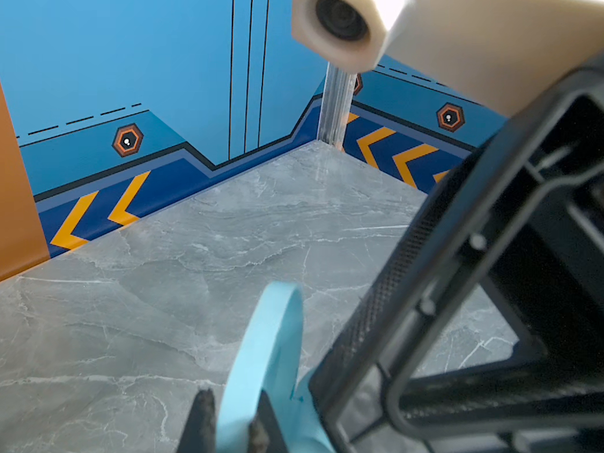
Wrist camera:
Pixel (218,71) and pixel (108,386): which one is nearer to the camera?
pixel (108,386)
Which of these two is further from the camera: pixel (260,192), pixel (312,294)?
pixel (260,192)
Between pixel (260,192) and pixel (312,294), what's the distance, in metres? Digits only.
0.214
